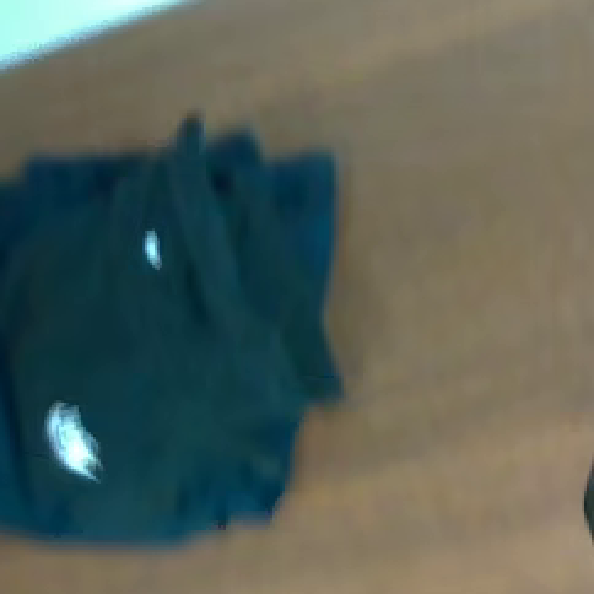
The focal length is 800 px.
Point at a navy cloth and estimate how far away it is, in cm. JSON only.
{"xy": [175, 344], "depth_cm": 41.9}
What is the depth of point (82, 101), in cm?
66.4
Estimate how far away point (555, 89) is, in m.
0.522
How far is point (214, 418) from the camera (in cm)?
39.7
